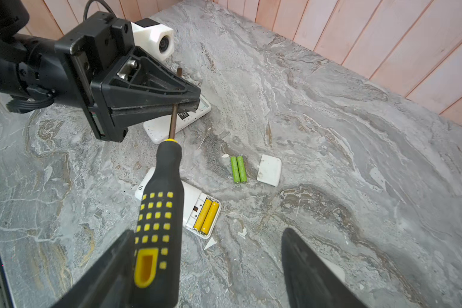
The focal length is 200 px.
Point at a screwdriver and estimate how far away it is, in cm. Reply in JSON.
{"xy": [160, 214], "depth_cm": 9.4}
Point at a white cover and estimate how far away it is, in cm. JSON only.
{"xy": [270, 170], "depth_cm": 33.5}
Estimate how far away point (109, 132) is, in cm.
19.5
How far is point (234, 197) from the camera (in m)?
0.318
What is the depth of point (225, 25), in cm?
59.4
